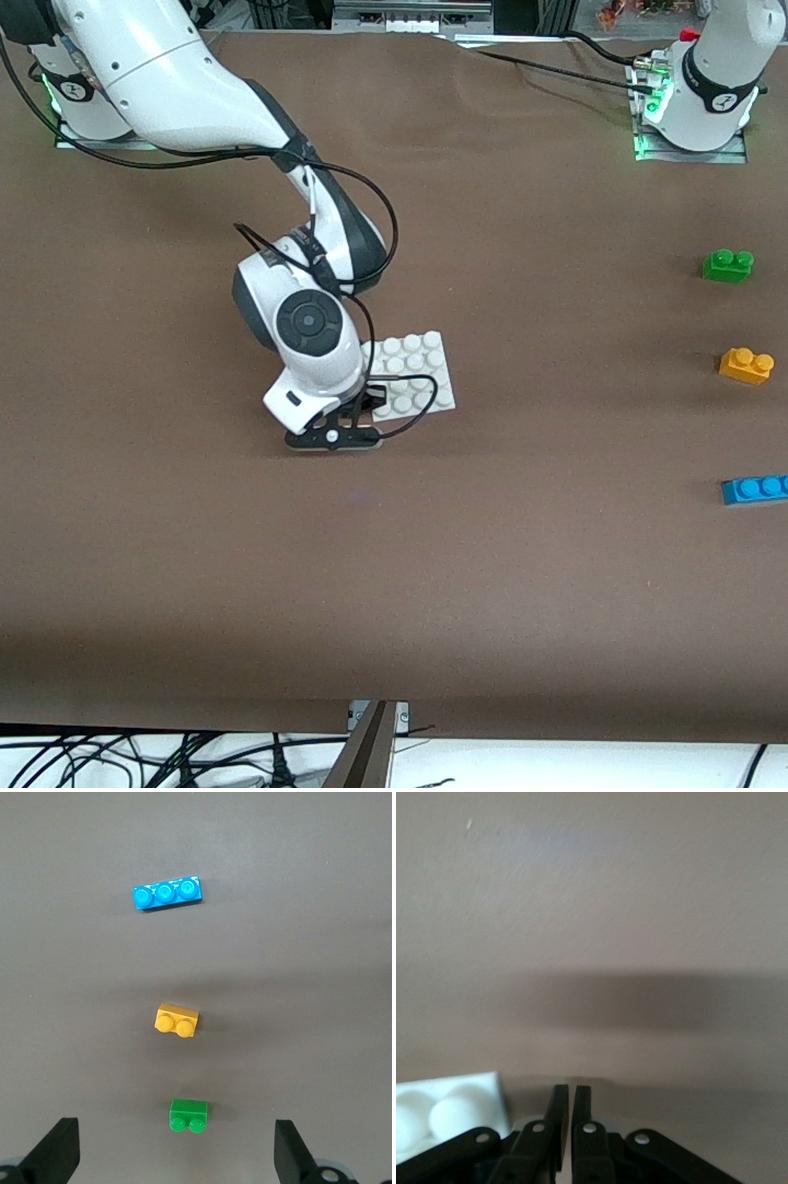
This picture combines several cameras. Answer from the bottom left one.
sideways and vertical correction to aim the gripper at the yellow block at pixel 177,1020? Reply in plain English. 0.024 m to the left and 0.002 m up in the gripper frame.
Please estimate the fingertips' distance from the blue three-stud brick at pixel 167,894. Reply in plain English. I'd put it at 0.355 m.
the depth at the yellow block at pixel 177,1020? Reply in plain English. It's about 0.508 m away.
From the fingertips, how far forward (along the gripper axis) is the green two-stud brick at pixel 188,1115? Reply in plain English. Approximately 0.378 m.
